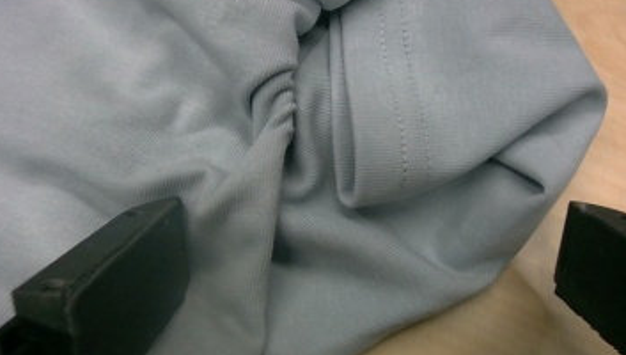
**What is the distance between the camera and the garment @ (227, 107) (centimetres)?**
9.8

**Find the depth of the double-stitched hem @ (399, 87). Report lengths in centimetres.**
8.7

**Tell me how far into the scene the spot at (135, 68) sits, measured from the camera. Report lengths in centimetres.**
10.5

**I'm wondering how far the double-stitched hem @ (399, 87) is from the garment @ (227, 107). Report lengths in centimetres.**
4.3

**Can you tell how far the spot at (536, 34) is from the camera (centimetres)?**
8.6

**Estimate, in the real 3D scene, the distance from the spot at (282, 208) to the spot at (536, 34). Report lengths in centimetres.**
7.1

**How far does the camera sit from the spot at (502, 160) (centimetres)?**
8.4

